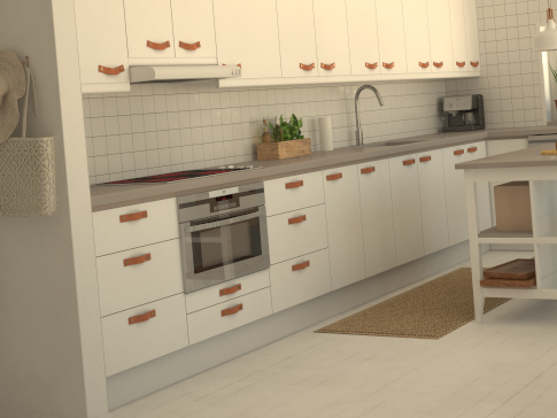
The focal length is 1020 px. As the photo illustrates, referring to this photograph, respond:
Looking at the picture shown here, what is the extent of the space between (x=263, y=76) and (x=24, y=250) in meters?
1.95

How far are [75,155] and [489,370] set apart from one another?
2031 millimetres

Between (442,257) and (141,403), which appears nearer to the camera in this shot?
(141,403)

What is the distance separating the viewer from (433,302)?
6.10 metres

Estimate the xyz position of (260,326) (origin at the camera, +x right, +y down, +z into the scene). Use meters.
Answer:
(-0.09, 0.61, 5.37)

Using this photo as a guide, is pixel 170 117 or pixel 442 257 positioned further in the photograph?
pixel 442 257

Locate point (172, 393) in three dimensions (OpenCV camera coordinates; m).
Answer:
(-0.47, 0.82, 4.66)

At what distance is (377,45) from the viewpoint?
6819mm

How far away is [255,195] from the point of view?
17.2 ft

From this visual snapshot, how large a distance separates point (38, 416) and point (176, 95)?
6.50 feet

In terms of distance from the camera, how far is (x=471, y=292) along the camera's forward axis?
6316mm

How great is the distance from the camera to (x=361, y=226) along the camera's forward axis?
6147 mm

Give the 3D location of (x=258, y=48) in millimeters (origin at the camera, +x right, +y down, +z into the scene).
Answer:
(-110, -899, 5678)

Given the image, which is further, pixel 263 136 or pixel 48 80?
pixel 263 136

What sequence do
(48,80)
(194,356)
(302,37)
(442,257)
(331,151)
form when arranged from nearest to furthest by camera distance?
(48,80) < (194,356) < (302,37) < (331,151) < (442,257)

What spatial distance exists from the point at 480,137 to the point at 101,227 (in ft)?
13.2

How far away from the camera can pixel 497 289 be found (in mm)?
5406

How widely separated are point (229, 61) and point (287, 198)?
0.80 m

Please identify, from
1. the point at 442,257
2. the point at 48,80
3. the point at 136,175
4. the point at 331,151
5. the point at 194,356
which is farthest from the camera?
the point at 442,257

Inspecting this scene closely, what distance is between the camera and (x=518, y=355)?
4.76m

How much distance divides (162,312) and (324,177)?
5.04 feet

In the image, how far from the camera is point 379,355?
5.00 meters

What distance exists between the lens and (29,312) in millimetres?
4319
